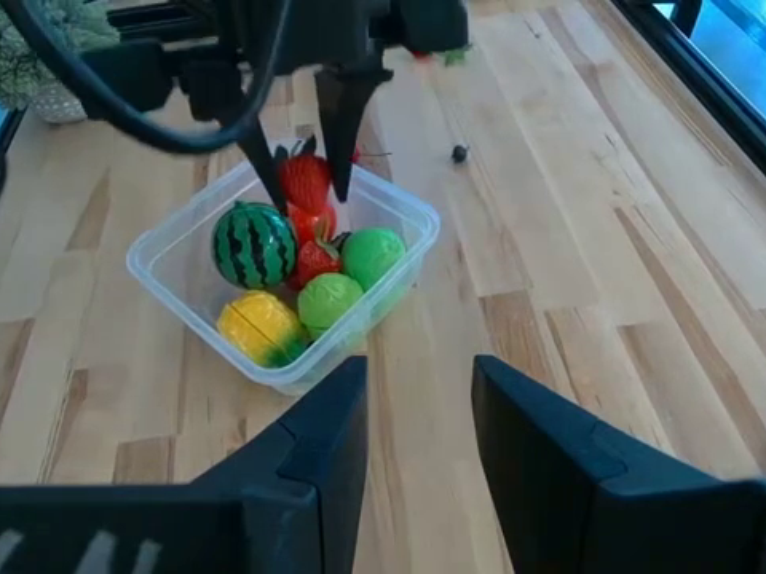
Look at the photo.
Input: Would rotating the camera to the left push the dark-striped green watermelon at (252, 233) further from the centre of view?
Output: No.
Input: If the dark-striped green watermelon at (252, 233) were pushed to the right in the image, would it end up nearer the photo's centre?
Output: Yes.
